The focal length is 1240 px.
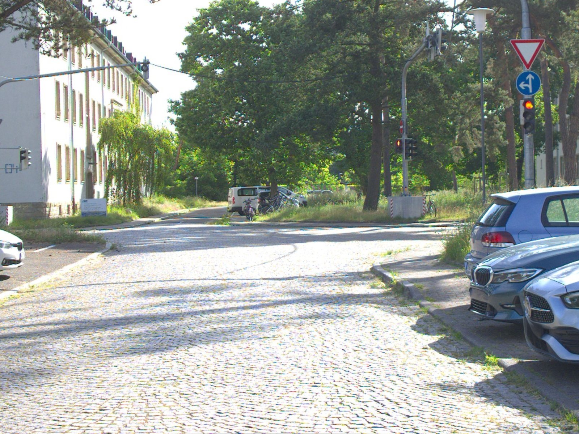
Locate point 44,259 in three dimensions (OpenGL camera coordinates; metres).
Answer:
(-5.45, -0.95, -27.46)

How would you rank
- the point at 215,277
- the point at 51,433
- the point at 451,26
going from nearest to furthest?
the point at 51,433 → the point at 215,277 → the point at 451,26

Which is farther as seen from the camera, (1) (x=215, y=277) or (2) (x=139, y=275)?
(2) (x=139, y=275)

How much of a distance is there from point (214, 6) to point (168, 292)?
55.4 m

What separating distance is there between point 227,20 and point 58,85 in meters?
12.4

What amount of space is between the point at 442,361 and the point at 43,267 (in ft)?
50.3

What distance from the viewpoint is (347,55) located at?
191ft

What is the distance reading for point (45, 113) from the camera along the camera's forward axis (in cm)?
6270

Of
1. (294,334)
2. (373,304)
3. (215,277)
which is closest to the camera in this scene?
(294,334)

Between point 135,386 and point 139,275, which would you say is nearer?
point 135,386

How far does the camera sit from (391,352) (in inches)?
459

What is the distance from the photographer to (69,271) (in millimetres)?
25081

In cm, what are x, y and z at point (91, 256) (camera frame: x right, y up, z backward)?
(-477, -94, -2972)

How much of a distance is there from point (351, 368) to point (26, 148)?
54.2 meters

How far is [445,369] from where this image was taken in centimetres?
1068

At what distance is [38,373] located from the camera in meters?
10.3

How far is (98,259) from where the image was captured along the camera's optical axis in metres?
28.7

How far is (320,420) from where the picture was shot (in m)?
8.12

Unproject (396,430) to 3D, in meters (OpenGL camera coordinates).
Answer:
(0.67, -1.33, -7.81)

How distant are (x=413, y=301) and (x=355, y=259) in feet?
32.5

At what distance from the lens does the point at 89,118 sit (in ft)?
247

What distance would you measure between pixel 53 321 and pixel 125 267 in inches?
423
